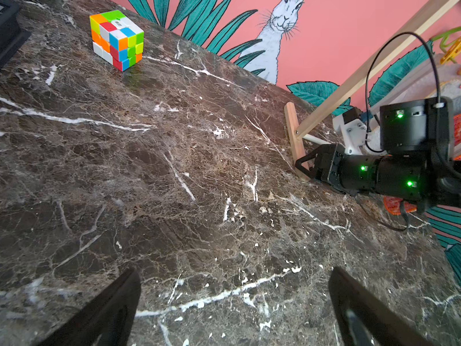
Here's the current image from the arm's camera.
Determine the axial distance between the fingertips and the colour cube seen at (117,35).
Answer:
0.294 m forward.
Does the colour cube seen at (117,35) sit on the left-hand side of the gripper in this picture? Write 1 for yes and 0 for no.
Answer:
1
